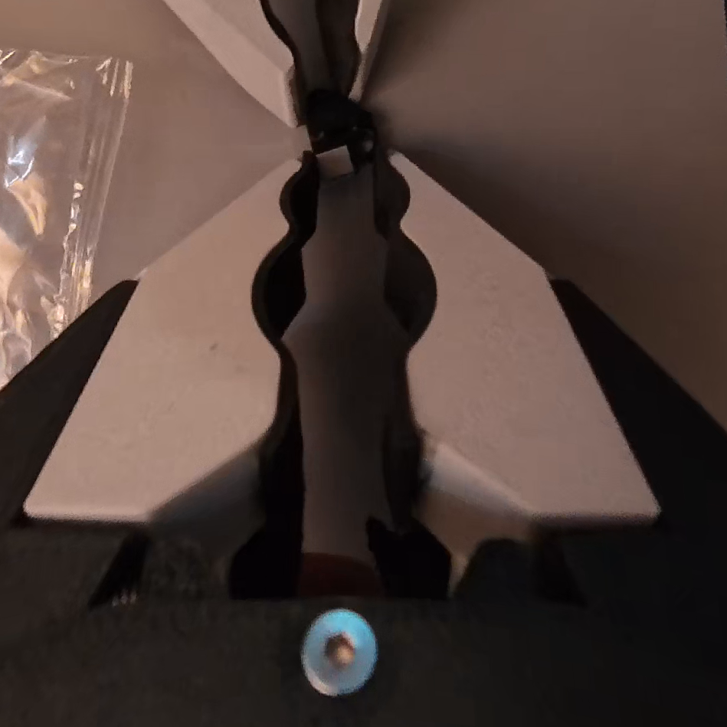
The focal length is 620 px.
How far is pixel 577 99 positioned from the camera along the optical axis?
0.145 metres

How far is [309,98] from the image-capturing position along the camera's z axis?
14.0 centimetres

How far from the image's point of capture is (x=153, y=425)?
75mm

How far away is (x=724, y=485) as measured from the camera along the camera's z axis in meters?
0.072

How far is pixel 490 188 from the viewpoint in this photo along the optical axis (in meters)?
0.147

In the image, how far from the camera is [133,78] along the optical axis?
0.472 ft

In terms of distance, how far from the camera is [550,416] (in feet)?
0.253

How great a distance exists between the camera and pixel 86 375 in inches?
3.14

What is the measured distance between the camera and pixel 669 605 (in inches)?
2.48
